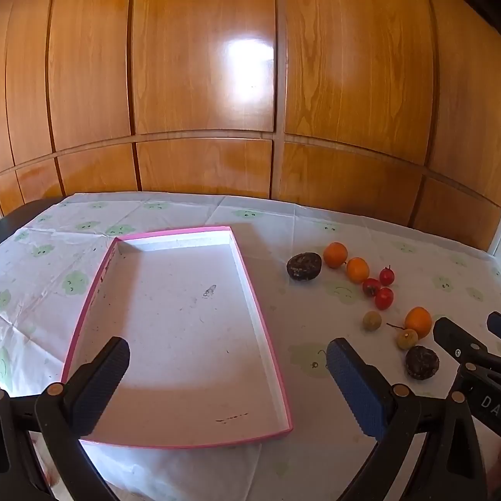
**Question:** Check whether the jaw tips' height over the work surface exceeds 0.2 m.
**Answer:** no

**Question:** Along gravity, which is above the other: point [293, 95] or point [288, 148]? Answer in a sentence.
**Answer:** It's point [293, 95].

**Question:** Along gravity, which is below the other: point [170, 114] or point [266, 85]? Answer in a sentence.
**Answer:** Point [170, 114] is lower.

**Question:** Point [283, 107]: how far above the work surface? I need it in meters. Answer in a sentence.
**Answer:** It's 0.228 m up.

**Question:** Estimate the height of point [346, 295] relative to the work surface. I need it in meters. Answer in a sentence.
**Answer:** It's 0.000 m up.

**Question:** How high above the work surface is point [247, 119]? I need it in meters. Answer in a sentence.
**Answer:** Its height is 0.192 m.

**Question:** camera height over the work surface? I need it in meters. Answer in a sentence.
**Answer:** The camera is at 0.207 m.

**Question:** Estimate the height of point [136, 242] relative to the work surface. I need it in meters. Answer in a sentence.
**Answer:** It's 0.021 m up.

